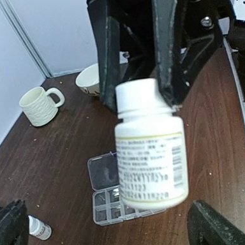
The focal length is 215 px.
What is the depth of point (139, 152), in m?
0.088
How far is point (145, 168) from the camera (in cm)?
8.6
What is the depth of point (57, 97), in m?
0.698
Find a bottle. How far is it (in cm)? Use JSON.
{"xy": [150, 154], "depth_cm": 8.6}
